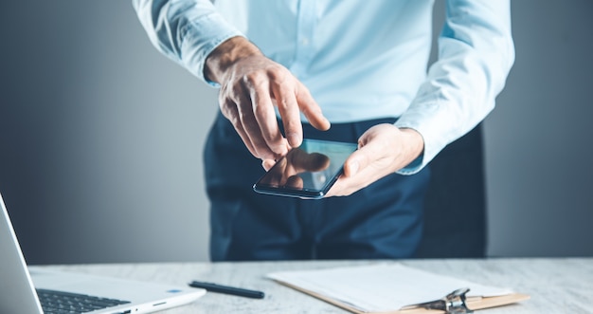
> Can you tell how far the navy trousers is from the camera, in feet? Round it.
Around 6 ft.
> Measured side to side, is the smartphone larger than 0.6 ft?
No.
